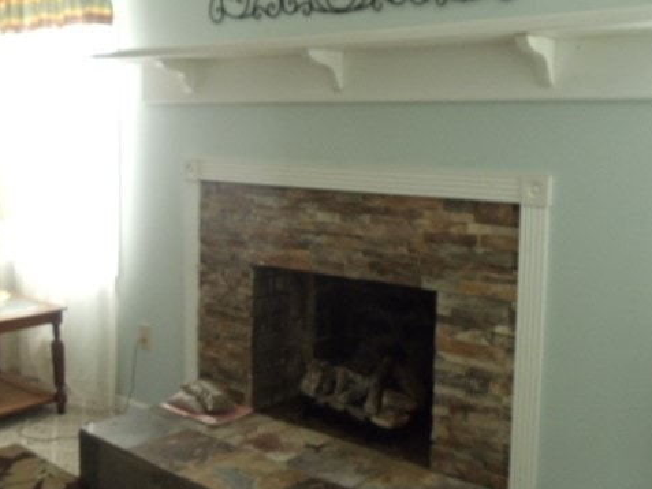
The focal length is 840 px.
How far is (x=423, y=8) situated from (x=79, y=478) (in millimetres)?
1968

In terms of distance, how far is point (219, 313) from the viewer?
3.23 metres

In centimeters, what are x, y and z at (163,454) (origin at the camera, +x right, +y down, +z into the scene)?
(-52, 67, 267)

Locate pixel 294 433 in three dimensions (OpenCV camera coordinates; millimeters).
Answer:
(-107, 640, 2856)

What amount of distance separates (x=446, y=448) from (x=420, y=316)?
57cm

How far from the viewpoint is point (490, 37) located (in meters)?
2.20

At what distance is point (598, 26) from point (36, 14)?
2572mm

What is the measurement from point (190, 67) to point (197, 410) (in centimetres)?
125

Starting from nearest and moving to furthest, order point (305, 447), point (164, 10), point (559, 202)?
point (559, 202) → point (305, 447) → point (164, 10)

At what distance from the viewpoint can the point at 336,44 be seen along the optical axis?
8.06 ft

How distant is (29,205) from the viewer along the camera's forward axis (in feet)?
12.8

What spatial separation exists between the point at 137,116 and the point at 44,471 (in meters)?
1.44

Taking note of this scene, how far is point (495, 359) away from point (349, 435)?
73 centimetres

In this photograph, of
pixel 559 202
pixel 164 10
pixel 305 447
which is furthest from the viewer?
pixel 164 10

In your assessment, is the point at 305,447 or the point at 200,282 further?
the point at 200,282

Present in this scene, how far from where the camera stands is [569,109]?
2.27 meters

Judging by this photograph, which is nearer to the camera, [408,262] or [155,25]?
[408,262]

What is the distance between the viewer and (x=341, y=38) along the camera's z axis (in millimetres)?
2418

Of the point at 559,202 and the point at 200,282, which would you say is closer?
the point at 559,202

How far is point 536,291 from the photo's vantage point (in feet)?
7.75

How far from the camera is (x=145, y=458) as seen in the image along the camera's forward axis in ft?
8.68

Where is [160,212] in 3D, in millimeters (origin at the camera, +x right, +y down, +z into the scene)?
(-675, -131, 3413)

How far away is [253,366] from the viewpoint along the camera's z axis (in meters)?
3.17
